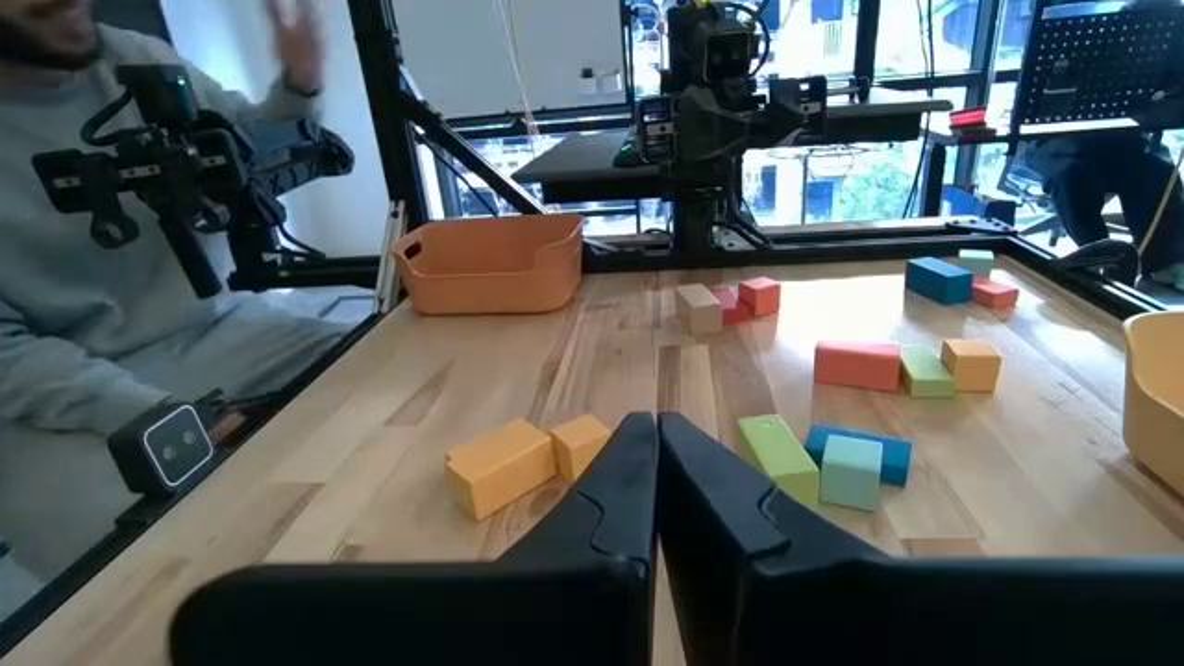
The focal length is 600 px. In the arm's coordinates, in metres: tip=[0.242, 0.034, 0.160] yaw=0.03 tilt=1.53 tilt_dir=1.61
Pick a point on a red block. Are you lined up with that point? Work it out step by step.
Red block: pixel (853, 363)
Where the gripper would land if it went straight down: below the image
Error right in the image ≈ 0.166 m
Error up in the image ≈ 0.317 m
Image right, in the arm's axes = (cos(yaw), sin(yaw)) = (cos(0.03), sin(0.03)) = (1.000, 0.030)
Image up, in the arm's axes = (-sin(yaw), cos(yaw)) = (-0.030, 1.000)
Move = error right × image right + error up × image up = 0.166 × (1.000, 0.030) + 0.317 × (-0.030, 1.000) = (0.156, 0.322) m
Goal = tip + move = (0.242, 0.034) + (0.156, 0.322) = (0.398, 0.356) m
Length of the move = √(0.156² + 0.322²) = 0.358 m
Lined up (within 0.02 m)? 0.358 ≥ 0.02, so no
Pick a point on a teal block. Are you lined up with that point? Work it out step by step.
Teal block: pixel (853, 459)
Where the gripper would land if it went straight down: below the image
Error right in the image ≈ 0.116 m
Error up in the image ≈ 0.187 m
Image right, in the arm's axes = (cos(yaw), sin(yaw)) = (cos(0.03), sin(0.03)) = (1.000, 0.030)
Image up, in the arm's axes = (-sin(yaw), cos(yaw)) = (-0.030, 1.000)
Move = error right × image right + error up × image up = 0.116 × (1.000, 0.030) + 0.187 × (-0.030, 1.000) = (0.110, 0.190) m
Goal = tip + move = (0.242, 0.034) + (0.110, 0.190) = (0.352, 0.224) m
Length of the move = √(0.110² + 0.190²) = 0.220 m
Lined up (within 0.02 m)? 0.220 ≥ 0.02, so no
